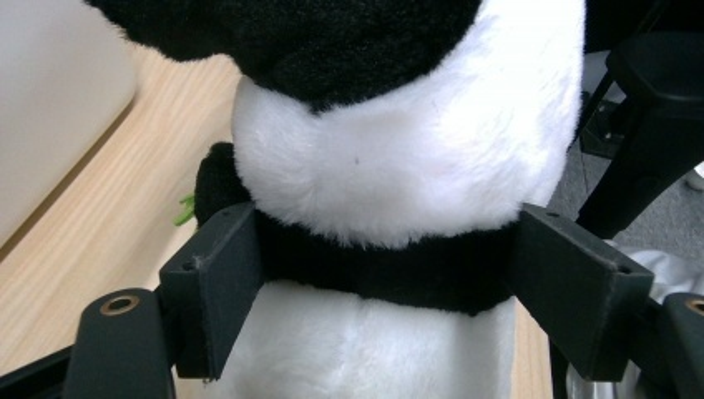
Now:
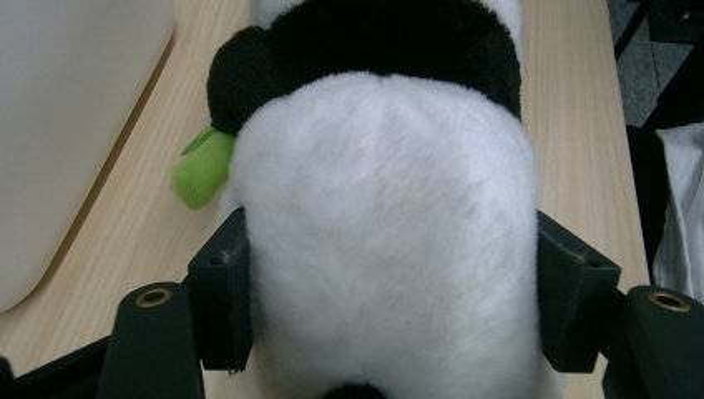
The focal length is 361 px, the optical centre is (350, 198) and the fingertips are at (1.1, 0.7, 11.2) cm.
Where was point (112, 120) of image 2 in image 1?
[44, 177]
